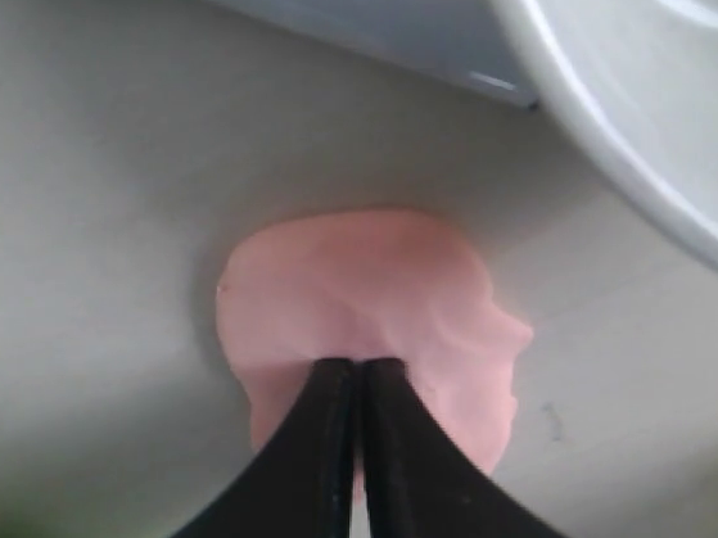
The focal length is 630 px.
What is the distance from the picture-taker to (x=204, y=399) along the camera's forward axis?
0.127m

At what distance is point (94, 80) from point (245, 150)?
26 millimetres

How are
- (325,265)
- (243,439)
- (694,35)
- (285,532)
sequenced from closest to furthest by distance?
1. (285,532)
2. (694,35)
3. (325,265)
4. (243,439)

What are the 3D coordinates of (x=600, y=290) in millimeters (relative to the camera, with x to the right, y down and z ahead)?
(45, 4, 120)

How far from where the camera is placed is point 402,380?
0.106 m

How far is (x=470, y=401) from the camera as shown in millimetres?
124

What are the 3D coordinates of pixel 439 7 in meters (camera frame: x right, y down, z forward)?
(0.011, -0.036, 0.085)

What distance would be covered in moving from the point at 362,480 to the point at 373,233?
0.047m

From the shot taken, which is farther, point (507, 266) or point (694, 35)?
point (507, 266)

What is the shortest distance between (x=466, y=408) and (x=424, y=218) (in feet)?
0.129

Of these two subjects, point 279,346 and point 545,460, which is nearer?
point 279,346

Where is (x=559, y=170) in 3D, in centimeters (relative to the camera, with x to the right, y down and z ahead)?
(3.5, -1.7, 11.0)

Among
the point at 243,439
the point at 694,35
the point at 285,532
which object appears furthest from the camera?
the point at 243,439

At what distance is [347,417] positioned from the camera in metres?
0.101

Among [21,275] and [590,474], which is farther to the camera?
[590,474]

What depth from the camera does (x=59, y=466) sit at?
0.436ft

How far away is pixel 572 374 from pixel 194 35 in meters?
0.094

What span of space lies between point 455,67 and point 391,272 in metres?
0.038

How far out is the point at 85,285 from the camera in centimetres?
11.6

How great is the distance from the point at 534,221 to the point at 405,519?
2.45 inches

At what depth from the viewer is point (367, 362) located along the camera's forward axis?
0.115 meters

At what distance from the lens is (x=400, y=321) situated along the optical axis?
0.115 metres

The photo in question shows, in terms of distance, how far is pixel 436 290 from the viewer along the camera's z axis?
11.4 cm
